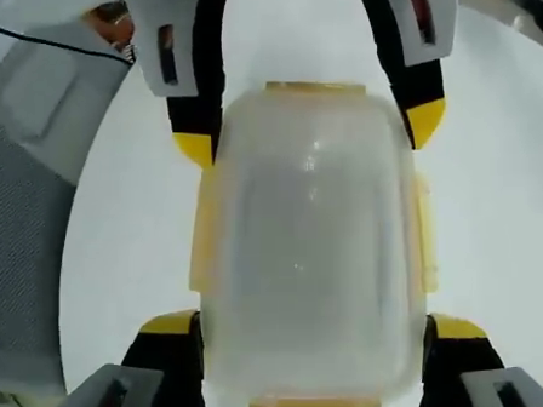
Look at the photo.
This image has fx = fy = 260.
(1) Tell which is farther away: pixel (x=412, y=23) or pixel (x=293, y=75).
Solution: It would be pixel (x=293, y=75).
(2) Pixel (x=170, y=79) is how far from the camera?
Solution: The depth is 8.8 cm.
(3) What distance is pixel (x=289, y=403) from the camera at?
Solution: Around 11.6 cm.
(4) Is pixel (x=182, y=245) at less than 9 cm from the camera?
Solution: no
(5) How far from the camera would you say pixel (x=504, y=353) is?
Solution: The camera is 12.7 cm from pixel (x=504, y=353).
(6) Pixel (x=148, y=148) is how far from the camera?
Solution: Estimated at 23.1 cm.
